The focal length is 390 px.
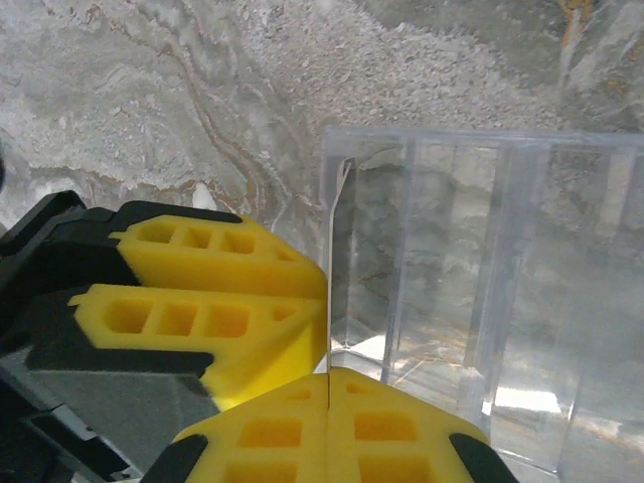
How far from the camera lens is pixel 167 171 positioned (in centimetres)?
25.2

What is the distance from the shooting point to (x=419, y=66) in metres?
0.152

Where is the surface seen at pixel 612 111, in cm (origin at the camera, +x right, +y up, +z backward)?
(9.0, 4.1, -12.1)

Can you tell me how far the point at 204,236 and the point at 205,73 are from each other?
0.438ft

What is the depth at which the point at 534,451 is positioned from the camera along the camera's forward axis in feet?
0.494

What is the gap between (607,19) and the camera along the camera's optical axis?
11.8 centimetres

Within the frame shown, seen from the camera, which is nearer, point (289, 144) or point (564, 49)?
point (564, 49)

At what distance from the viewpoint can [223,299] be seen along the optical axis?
0.336 ft

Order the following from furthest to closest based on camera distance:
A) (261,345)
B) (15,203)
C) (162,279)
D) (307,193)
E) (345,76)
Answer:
(15,203) → (307,193) → (345,76) → (162,279) → (261,345)

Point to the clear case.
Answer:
(483, 252)

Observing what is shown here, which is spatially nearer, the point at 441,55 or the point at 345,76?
the point at 441,55

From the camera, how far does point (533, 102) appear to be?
132 mm

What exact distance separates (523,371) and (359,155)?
0.357 feet

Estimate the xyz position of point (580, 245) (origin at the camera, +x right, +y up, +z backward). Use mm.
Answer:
(86, -1, -131)

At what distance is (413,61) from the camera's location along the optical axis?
152 millimetres

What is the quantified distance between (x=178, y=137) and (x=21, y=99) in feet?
0.760

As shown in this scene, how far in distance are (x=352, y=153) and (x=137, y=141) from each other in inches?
6.67

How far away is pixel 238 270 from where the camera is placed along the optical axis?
116 mm
